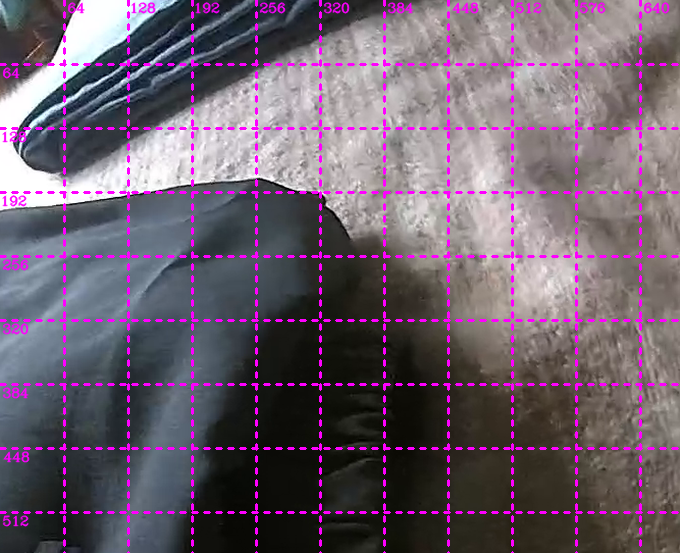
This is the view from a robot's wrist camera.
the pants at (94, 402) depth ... 0.129 metres
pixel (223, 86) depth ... 0.281 metres
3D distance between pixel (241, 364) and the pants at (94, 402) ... 0.038 metres
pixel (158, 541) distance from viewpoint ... 0.100 metres
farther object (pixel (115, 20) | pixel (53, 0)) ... Pixel (53, 0)
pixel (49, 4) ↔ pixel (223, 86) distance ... 0.321 metres
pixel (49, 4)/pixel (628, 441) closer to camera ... Pixel (628, 441)
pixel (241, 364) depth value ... 0.118 metres
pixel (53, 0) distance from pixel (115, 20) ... 0.240 metres
